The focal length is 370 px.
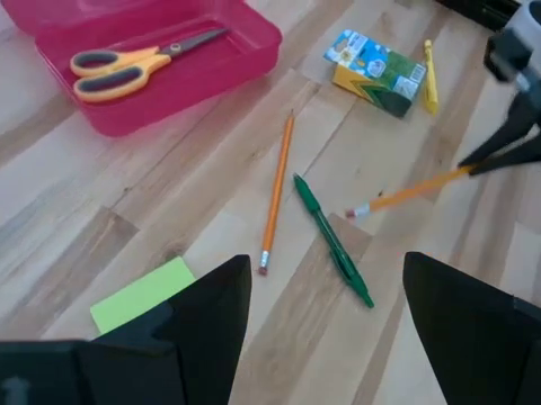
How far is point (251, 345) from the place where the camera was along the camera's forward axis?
29.0cm

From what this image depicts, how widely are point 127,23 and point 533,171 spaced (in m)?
0.506

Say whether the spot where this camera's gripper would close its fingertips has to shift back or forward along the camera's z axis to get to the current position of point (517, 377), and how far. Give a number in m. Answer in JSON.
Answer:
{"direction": "back", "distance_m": 0.051}

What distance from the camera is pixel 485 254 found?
36.0 centimetres

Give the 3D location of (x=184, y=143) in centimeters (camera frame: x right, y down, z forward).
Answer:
(-8.6, -6.0, 37.4)

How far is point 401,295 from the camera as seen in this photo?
327mm

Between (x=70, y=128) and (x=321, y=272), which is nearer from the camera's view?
(x=321, y=272)

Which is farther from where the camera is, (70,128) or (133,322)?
(70,128)

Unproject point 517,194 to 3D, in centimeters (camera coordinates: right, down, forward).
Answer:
(28.7, -1.0, 40.5)

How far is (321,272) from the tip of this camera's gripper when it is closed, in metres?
0.225

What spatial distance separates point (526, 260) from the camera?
0.363 meters

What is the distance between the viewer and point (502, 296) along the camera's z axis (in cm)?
7.2

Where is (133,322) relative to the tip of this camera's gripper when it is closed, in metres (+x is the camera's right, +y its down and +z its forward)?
(-0.041, 0.001, -0.042)

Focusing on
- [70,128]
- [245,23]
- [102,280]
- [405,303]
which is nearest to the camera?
[102,280]

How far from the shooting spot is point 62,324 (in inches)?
11.05

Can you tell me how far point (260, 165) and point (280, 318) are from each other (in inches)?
6.03

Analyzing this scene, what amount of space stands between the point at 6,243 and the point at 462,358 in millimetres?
342

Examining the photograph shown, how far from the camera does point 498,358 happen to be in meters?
0.062

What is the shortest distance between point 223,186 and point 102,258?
0.122 meters

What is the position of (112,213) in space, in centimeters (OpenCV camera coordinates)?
(-13.9, 0.9, 32.9)

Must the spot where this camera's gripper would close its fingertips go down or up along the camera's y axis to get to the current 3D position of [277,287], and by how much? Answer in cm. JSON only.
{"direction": "down", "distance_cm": 5.3}

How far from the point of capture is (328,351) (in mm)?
295

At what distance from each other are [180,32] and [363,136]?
25.1cm

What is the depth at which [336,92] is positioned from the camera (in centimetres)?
44.0

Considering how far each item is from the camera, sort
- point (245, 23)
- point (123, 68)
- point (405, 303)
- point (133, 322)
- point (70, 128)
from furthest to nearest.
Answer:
point (245, 23), point (123, 68), point (70, 128), point (405, 303), point (133, 322)

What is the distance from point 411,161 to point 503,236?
4.94 inches

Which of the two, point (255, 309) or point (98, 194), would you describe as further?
point (98, 194)
